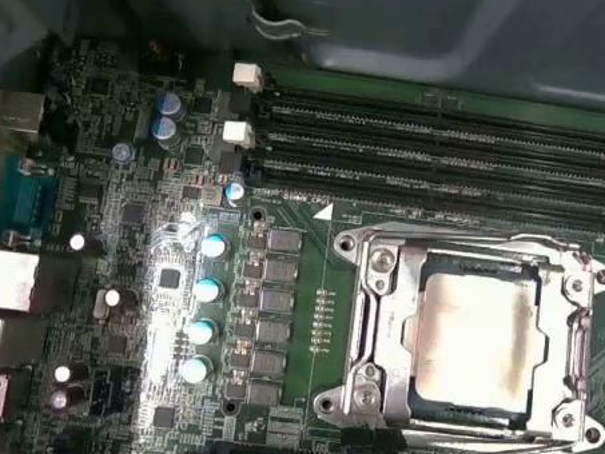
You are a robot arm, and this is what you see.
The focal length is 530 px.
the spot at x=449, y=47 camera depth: 18 cm.
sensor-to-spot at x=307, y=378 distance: 18 cm.
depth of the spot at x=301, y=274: 19 cm.
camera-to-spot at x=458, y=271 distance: 18 cm.
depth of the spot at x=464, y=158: 19 cm.
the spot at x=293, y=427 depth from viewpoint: 18 cm.
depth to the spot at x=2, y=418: 17 cm.
